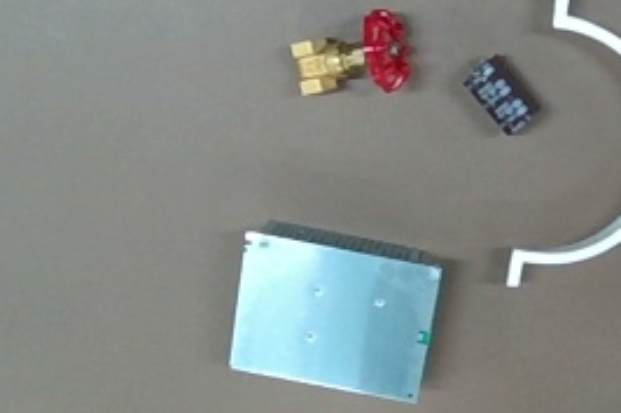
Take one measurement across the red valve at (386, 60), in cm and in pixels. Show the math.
Physical size ≈ 5.1 cm
Endpoints: (386, 10), (386, 92)
Size in the image = 92 − 10 = 82 px
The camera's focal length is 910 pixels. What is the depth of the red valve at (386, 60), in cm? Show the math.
Distance from the camera = focal length × physical size / size in the image = 910 × 5.1 / 82 = 56.6 cm
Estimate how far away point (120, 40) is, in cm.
60.5
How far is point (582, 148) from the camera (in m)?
0.608
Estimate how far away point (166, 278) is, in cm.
64.0
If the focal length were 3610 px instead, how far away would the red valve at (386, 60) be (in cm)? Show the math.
Distance from the camera = focal length × physical size / size in the image = 3610 × 5.1 / 82 = 224.5 cm
